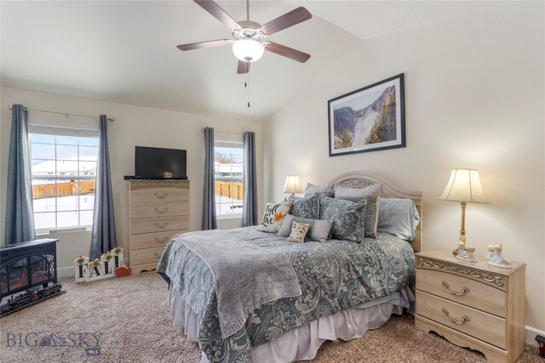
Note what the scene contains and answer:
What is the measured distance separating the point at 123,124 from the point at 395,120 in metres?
3.82

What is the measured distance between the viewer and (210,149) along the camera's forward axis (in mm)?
4457

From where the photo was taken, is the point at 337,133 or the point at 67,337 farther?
the point at 337,133

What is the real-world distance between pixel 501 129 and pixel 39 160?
17.0ft

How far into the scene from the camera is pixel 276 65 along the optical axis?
354 cm

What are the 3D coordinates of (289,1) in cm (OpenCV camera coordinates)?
(16, -171, 242)

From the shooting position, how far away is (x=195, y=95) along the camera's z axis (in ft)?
13.1

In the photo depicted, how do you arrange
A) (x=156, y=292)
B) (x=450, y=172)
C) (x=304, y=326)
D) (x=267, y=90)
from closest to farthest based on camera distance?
1. (x=304, y=326)
2. (x=450, y=172)
3. (x=156, y=292)
4. (x=267, y=90)

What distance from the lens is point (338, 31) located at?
310cm

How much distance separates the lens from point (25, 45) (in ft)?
8.72

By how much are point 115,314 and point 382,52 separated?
401cm

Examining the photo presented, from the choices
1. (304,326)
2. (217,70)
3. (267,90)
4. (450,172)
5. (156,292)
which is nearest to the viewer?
(304,326)

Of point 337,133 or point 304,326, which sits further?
point 337,133

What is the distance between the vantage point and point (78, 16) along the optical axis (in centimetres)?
243

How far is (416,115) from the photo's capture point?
2.73 metres

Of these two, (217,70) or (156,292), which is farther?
(217,70)

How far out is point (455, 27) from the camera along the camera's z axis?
2.40m

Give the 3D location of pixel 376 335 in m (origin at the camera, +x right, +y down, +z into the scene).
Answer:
(0.85, 1.26, 2.09)

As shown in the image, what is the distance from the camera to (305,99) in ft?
13.8

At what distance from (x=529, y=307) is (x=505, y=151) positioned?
1.24 meters

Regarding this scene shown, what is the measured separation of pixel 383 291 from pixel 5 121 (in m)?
4.67

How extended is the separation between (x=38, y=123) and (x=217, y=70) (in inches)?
95.7

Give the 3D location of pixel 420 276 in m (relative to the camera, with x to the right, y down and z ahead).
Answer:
(1.26, 0.81, 2.17)
